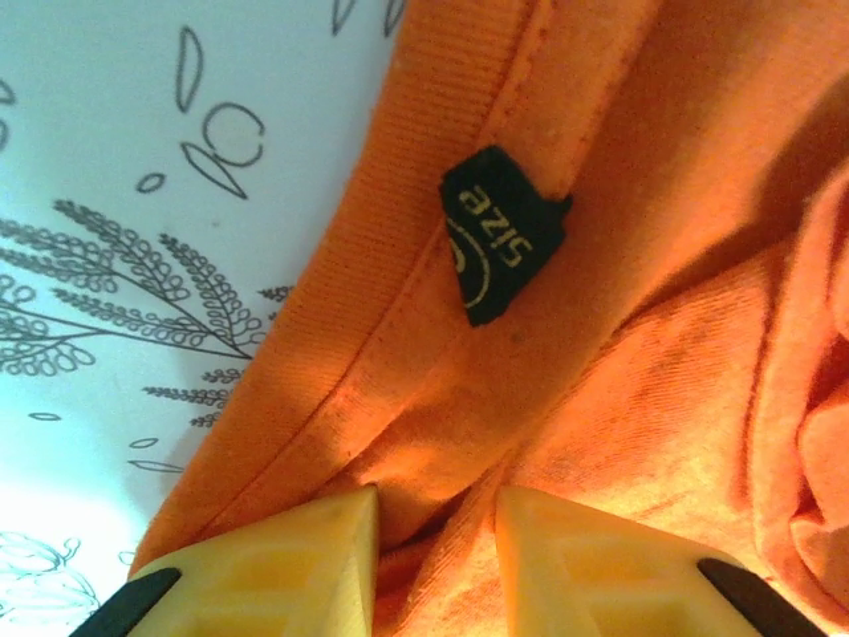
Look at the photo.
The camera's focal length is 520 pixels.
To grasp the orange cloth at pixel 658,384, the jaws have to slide right.
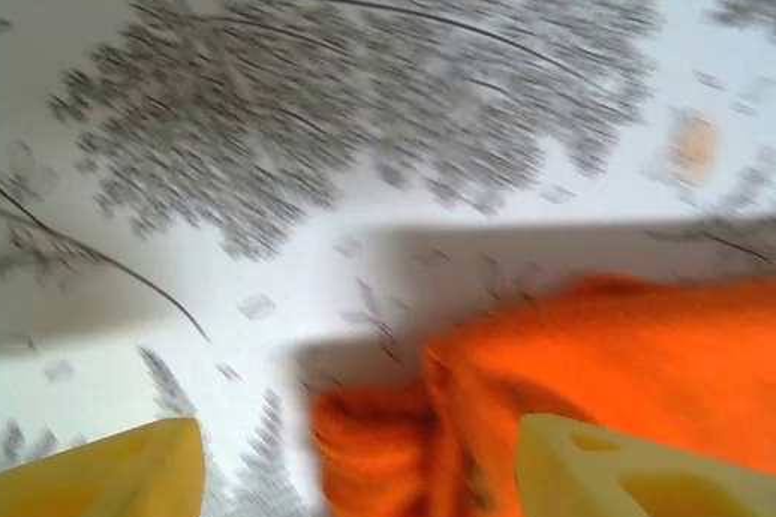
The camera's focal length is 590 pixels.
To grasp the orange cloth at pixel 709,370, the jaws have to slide right.
